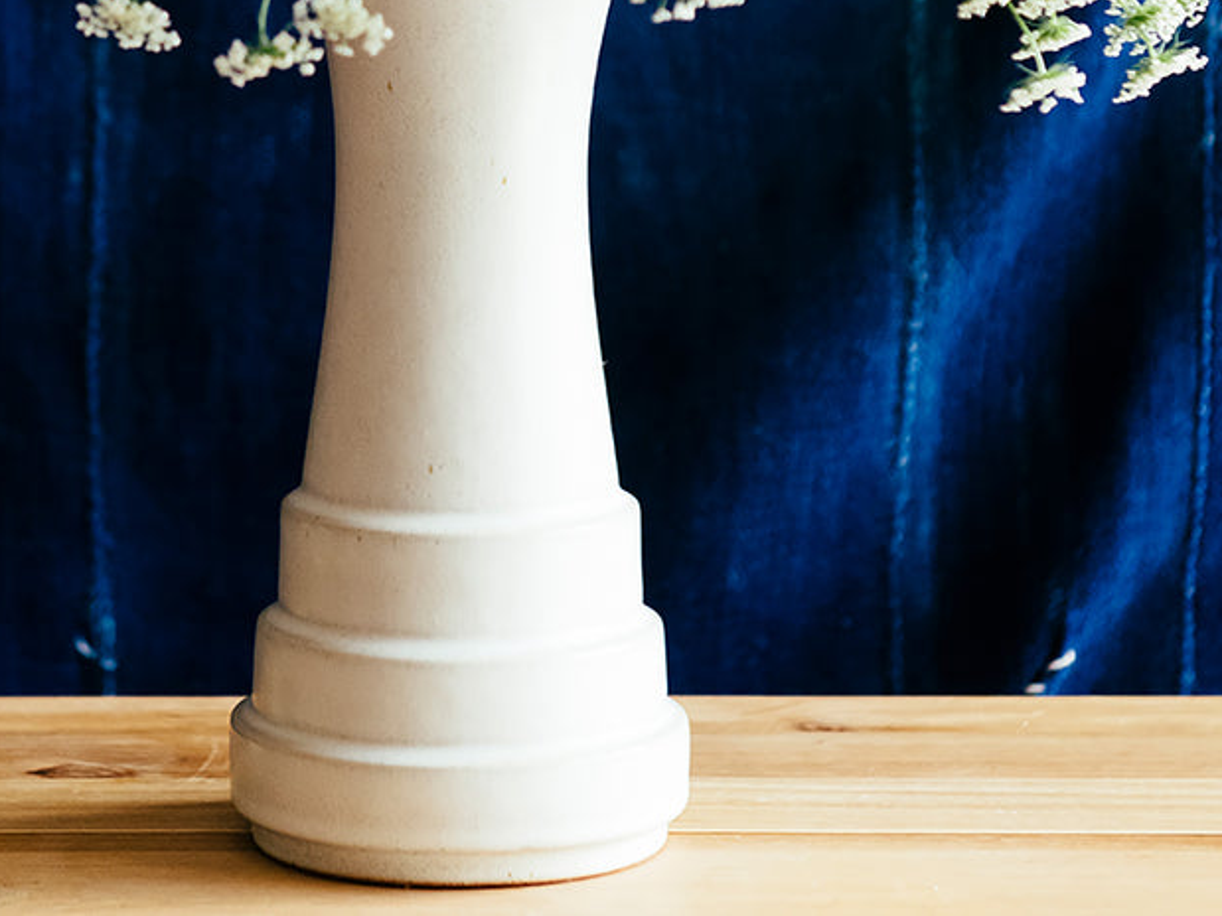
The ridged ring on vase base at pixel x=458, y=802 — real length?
approx. 109 mm
